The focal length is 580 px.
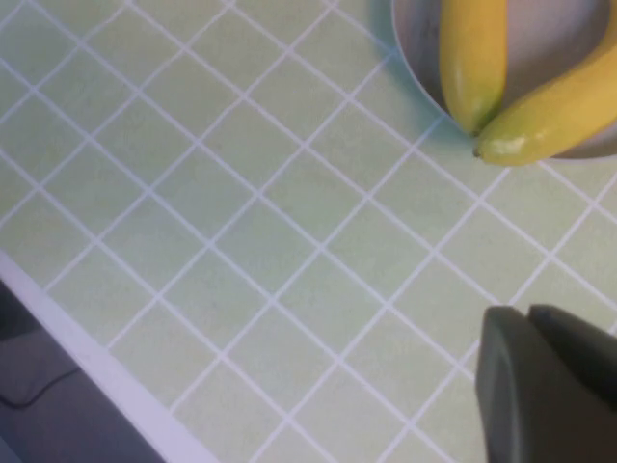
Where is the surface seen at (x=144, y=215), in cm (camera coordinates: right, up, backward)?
(-9.6, 1.7, -34.7)

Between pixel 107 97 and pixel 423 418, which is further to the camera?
pixel 107 97

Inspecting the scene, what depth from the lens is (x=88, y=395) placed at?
319 millimetres

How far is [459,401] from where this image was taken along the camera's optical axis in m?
0.315

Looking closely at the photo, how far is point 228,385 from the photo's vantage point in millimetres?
319

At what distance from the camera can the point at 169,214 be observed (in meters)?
0.347

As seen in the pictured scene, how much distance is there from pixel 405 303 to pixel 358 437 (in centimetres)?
7.7

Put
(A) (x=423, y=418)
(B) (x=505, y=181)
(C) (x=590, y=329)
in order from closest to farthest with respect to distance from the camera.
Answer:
1. (C) (x=590, y=329)
2. (A) (x=423, y=418)
3. (B) (x=505, y=181)

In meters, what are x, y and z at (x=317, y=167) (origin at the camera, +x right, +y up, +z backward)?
(0.007, 0.047, -0.353)

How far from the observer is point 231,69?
0.372 m

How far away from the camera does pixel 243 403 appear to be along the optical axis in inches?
12.46

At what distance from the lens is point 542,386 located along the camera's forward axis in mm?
84

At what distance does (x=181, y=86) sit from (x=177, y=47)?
28 millimetres

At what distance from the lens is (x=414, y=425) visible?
0.312m

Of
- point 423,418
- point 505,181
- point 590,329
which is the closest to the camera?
point 590,329

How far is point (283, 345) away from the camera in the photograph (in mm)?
325

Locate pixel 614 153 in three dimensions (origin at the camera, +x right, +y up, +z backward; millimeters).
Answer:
(177, 52, -339)

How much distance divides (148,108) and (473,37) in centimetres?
19.7

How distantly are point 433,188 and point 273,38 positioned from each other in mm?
142

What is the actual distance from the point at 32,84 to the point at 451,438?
328 mm

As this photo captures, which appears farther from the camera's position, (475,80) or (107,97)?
(107,97)

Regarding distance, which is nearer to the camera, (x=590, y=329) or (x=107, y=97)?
(x=590, y=329)

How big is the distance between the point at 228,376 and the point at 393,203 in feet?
0.453
